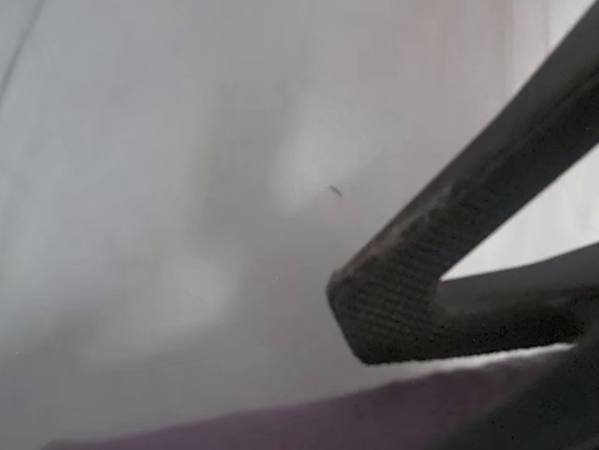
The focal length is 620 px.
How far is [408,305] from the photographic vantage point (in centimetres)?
8.8

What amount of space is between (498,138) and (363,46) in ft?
0.218

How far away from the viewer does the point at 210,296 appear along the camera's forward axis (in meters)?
0.103

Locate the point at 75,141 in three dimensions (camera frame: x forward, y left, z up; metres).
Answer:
(0.097, 0.031, 0.010)

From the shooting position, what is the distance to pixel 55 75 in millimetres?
98

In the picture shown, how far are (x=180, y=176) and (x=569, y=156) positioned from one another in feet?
0.196

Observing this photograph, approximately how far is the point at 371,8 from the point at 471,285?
2.93 inches

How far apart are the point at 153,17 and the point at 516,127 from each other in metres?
0.063

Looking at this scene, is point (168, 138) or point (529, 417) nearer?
point (529, 417)

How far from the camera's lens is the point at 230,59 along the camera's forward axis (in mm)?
117

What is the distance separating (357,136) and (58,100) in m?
0.056

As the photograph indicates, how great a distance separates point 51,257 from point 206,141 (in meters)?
0.031

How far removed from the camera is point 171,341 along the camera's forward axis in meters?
0.097

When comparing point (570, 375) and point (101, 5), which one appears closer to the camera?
point (570, 375)

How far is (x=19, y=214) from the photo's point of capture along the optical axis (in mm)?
90

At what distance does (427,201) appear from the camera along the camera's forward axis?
0.081m

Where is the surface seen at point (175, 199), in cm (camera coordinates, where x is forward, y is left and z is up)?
(10.4, 1.8, 0.3)

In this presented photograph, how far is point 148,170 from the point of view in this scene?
4.03 inches

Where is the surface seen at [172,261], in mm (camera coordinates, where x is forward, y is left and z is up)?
(100, 19, -6)

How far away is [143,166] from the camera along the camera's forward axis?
0.102 m
